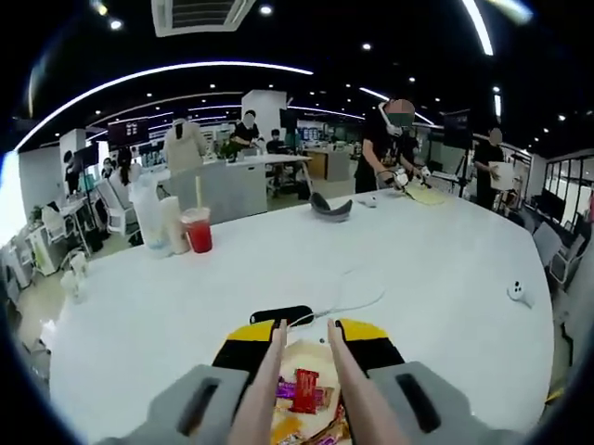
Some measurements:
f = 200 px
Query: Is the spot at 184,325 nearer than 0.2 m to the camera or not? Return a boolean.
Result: false
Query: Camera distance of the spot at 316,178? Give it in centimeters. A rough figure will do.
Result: Estimated at 464 cm.
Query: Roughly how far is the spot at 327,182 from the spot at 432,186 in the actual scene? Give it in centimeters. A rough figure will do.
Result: Roughly 317 cm in a straight line.
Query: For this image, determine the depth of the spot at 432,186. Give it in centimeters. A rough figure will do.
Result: It's roughly 147 cm from the lens.
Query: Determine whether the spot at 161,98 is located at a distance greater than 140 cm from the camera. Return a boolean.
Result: true
